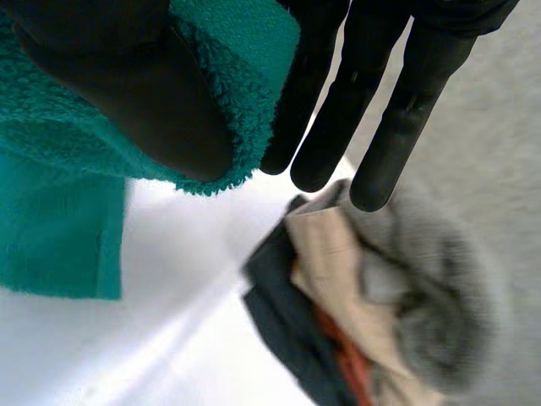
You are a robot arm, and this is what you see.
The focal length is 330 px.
Quick one: depth of the spot at column 140, row 237? -> Roughly 12.3 in from the viewpoint.
Quick one: depth of the spot at column 500, row 260? -> Roughly 24.9 in from the viewpoint.
Quick one: depth of the spot at column 189, row 337? -> Roughly 11.8 in from the viewpoint.
Quick one: depth of the spot at column 227, row 302? -> Roughly 13.5 in from the viewpoint.
Quick one: depth of the spot at column 179, row 299? -> Roughly 12.2 in from the viewpoint.
